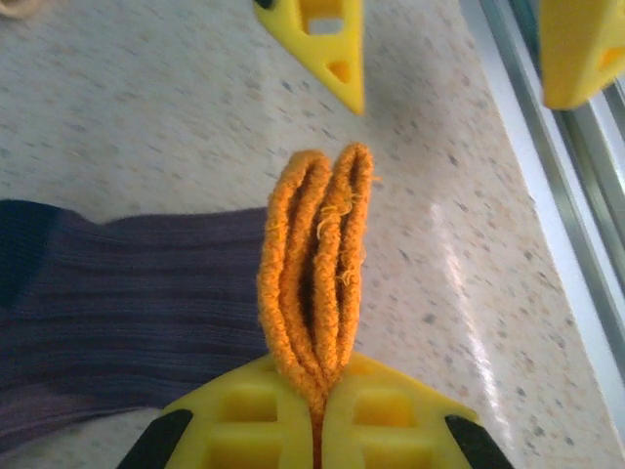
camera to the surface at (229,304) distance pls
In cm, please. Around 15.7 centimeters.
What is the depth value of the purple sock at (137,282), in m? About 0.160 meters from the camera.
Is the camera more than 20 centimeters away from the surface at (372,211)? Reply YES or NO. NO
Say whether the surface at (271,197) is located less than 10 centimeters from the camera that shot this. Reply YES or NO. YES
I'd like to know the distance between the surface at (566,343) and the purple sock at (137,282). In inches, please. Looks like 7.3 inches.
